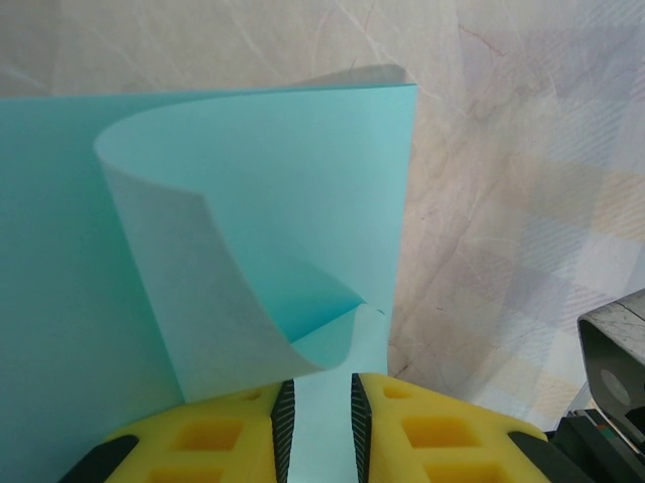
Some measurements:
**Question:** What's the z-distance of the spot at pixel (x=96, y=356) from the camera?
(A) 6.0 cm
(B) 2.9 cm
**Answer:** (A)

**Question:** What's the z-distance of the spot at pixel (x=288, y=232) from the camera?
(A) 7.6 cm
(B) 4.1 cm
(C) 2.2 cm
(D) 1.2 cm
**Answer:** (A)

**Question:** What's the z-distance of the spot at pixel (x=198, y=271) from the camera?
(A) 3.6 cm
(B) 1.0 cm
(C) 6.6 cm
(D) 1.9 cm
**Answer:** (C)

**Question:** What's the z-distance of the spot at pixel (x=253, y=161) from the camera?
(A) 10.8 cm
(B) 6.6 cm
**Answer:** (B)

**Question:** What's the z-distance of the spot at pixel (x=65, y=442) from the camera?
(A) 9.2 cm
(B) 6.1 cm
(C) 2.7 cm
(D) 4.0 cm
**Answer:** (B)

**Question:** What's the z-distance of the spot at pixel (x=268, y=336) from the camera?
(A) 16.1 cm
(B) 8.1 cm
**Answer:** (B)

